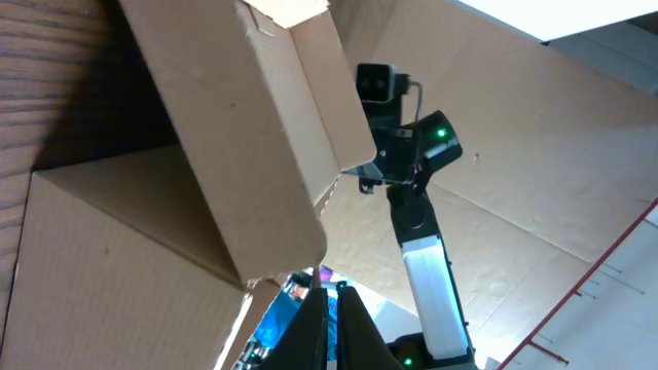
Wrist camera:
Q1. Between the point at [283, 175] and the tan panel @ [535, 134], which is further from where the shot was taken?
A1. tan panel @ [535, 134]

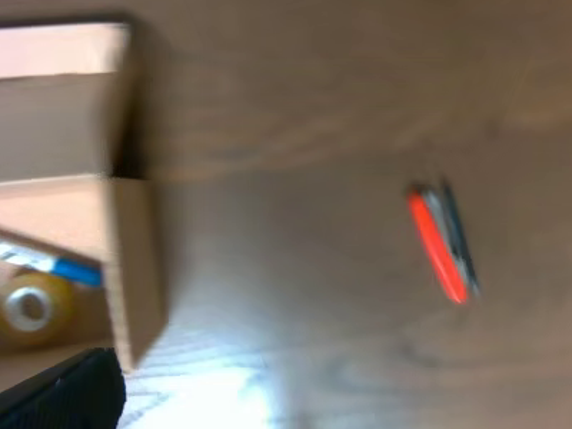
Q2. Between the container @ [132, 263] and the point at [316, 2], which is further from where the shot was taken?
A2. point at [316, 2]

